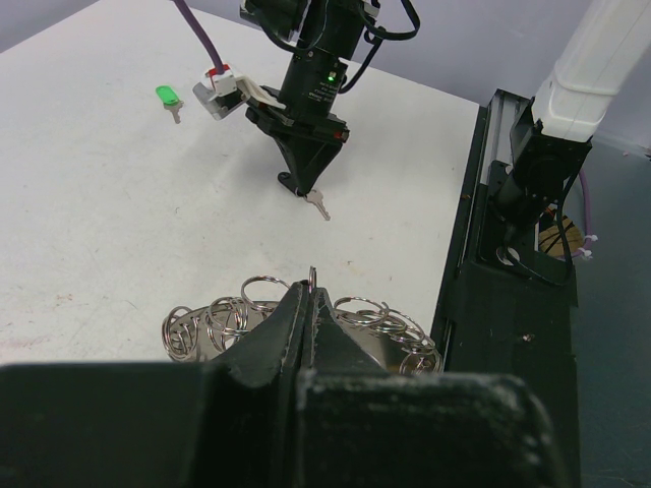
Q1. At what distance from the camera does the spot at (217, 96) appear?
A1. 35 centimetres

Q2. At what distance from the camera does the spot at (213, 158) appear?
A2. 52 centimetres

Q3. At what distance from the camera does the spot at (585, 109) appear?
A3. 38 centimetres

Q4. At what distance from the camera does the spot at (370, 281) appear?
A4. 45 centimetres

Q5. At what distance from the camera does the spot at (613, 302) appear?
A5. 48 centimetres

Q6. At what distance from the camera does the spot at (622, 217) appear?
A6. 57 centimetres

